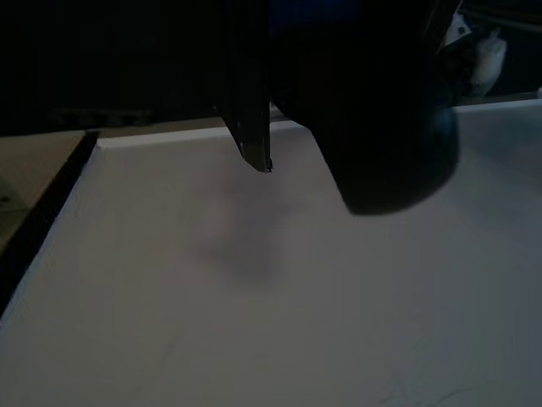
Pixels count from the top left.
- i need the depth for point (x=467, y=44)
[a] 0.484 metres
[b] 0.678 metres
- [b]
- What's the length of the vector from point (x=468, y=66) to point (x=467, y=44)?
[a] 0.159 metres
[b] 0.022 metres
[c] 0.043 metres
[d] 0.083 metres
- [c]
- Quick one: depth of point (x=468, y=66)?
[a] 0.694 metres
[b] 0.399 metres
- [a]
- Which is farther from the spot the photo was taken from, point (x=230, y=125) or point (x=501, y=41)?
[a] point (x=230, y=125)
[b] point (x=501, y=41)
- [b]
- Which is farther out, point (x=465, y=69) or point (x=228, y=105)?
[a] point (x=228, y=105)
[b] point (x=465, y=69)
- [b]
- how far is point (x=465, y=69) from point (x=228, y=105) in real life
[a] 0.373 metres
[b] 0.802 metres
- [b]
